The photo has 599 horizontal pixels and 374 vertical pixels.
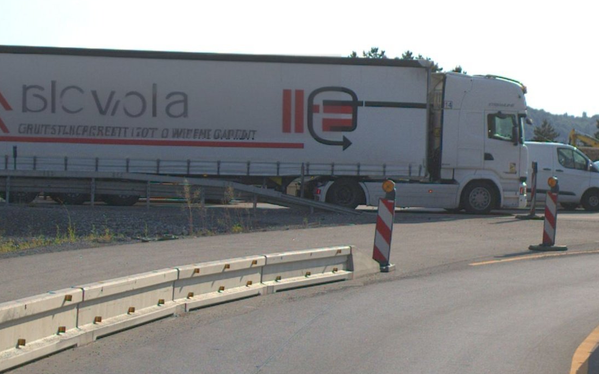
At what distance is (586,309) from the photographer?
25220 millimetres

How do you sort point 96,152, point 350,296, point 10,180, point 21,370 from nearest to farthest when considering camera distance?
point 21,370 → point 350,296 → point 10,180 → point 96,152

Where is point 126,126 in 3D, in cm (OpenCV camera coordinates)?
(-441, -154, 4790)

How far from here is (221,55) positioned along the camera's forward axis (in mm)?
48426

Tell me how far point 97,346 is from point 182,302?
3330 millimetres

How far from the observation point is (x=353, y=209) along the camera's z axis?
46.3 metres

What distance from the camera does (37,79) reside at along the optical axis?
47401 mm

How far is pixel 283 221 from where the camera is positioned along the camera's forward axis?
43.7 m

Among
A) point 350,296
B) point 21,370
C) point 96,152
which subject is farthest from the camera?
point 96,152

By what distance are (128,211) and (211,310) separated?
72.5 ft

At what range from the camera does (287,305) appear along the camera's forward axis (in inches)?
912

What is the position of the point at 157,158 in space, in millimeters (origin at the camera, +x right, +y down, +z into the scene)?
(-3628, -714, 48144)

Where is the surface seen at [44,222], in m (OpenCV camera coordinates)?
(-5.65, 0.79, 41.55)

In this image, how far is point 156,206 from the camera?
4566cm

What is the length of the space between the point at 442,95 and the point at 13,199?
11.7m

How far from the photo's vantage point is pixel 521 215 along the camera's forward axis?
48142 millimetres

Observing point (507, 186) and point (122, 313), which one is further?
point (507, 186)

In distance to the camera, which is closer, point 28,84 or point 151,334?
point 151,334

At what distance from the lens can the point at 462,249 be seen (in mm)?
37039

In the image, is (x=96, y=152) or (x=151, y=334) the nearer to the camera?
(x=151, y=334)

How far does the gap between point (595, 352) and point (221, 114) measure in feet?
98.8

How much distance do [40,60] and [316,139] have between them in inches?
292

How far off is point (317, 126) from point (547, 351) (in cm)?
3054
